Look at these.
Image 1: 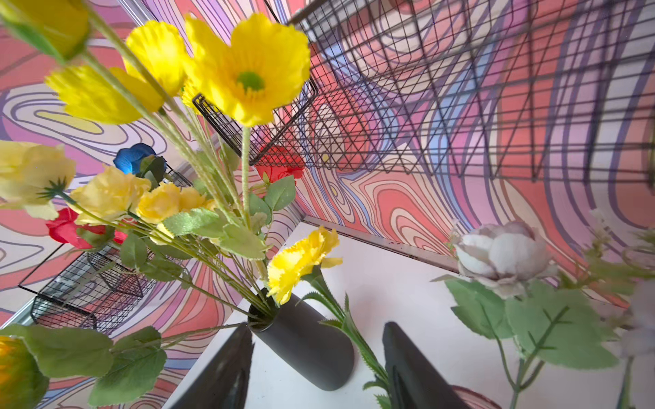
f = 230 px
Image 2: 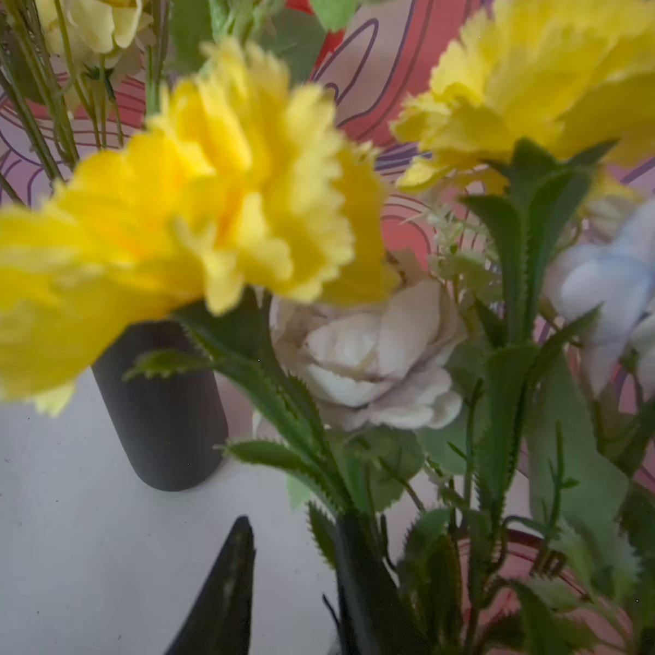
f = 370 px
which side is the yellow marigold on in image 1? Left
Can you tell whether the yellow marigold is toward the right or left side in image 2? Right
